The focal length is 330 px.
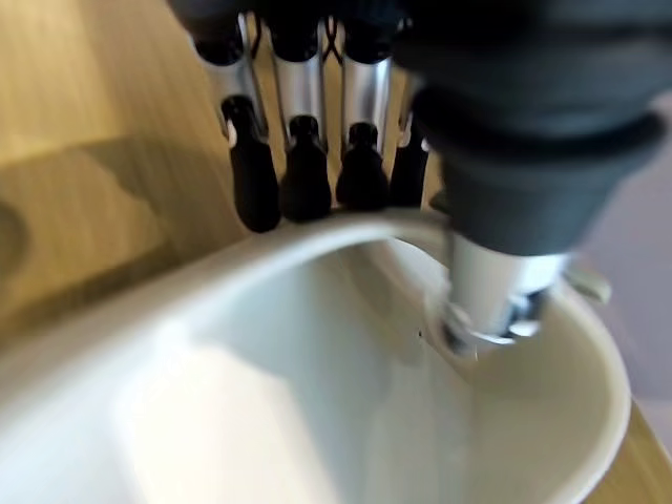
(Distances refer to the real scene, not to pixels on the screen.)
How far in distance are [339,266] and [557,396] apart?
12.9 centimetres

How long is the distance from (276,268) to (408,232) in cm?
4.7

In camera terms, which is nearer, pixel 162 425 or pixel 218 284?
pixel 218 284

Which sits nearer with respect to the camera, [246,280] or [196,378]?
[246,280]

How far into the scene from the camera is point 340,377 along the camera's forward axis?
19.2cm

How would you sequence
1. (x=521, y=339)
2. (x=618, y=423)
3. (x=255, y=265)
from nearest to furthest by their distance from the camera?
1. (x=255, y=265)
2. (x=618, y=423)
3. (x=521, y=339)

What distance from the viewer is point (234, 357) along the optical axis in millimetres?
182

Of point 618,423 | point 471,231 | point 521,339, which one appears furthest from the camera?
point 521,339

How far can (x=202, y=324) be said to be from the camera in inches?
6.79

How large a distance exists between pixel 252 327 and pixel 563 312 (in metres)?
0.158

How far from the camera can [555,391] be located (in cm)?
16.6

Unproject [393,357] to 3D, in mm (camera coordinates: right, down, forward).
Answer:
(30, 50, 192)

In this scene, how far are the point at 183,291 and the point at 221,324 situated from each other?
6.7 cm

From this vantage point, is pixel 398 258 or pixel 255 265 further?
pixel 398 258

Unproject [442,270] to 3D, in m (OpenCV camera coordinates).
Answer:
(0.058, -0.001, 0.188)

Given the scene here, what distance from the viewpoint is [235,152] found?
0.392ft

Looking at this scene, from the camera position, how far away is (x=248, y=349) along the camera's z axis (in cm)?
18.5

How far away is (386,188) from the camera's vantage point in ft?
0.409

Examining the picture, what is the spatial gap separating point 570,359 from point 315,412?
13.4 cm

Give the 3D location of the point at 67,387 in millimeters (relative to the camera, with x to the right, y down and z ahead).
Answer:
(-97, 41, 117)

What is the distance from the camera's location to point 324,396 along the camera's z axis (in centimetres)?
19.0

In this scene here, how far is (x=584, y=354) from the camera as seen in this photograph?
0.504ft

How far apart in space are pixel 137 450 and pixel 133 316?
84 mm
